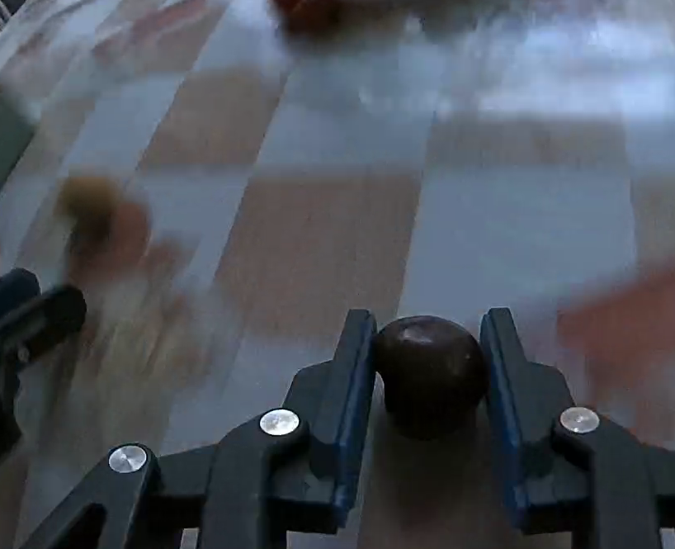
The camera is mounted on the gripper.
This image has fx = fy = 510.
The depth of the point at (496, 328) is 4 in.
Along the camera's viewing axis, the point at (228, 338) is 6 in out.
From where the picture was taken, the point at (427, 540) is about 4 in away.
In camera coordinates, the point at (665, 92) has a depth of 6 in.
